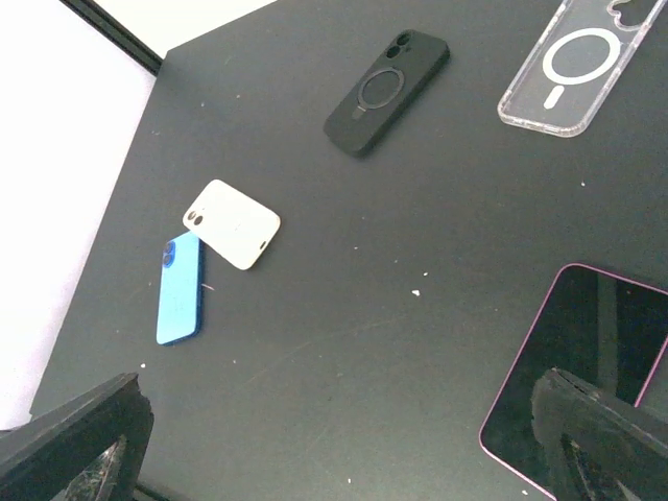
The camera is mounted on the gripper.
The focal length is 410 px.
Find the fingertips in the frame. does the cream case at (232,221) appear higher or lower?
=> higher
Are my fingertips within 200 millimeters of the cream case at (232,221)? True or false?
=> false
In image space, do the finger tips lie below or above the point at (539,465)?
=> above
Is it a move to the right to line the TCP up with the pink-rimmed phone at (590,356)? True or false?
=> true
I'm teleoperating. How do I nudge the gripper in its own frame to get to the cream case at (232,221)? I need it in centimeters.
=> left: 12.8, down: 11.2, forward: 38.8
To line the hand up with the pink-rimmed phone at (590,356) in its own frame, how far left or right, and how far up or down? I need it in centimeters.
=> right: 16.8, down: 10.9
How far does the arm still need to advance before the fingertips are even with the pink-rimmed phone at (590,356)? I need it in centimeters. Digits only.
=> 14.4
